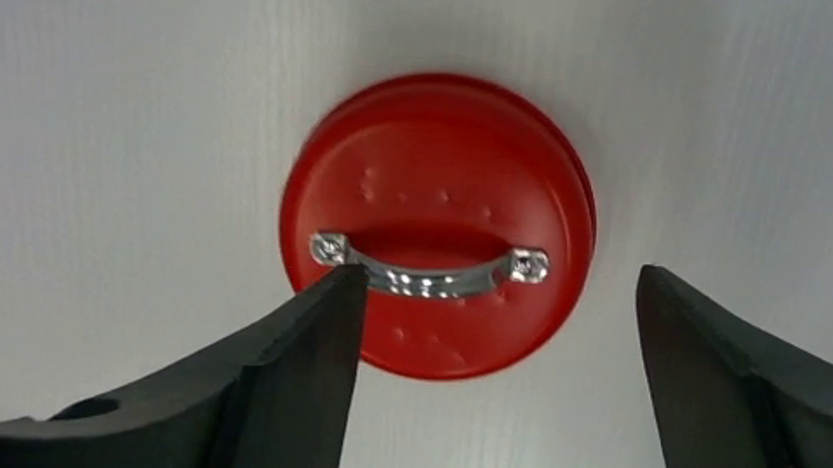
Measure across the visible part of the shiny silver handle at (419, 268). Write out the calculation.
Actual size ≈ 7.5 cm
Opposite edges: (315, 260), (544, 278)
Size in pixels = √((544 − 315)² + (278 − 260)²) = 230 px
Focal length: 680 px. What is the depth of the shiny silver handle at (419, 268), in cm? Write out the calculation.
Depth = focal length × actual size / size in pixels = 680 × 7.5 / 230 = 22.2 cm
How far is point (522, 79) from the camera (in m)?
0.22
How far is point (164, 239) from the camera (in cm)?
25.2
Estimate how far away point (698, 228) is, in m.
0.24
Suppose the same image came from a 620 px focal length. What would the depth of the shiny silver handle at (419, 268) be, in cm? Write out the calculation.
Depth = focal length × actual size / size in pixels = 620 × 7.5 / 230 = 20.2 cm
